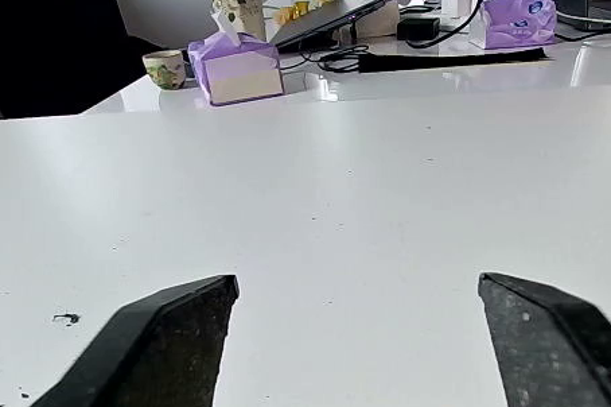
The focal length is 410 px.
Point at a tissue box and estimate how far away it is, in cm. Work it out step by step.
Pixel: (233, 73)
Opposite edges: (194, 73), (279, 59)
Apparent size = √((279 - 194)² + (73 - 59)²) = 86 px
True size ≈ 12.6 cm
Depth = focal length · true size / apparent size = 410 · 12.6 / 86 = 60.1 cm
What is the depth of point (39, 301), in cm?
24.7
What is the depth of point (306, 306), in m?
0.235
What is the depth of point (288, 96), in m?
0.624
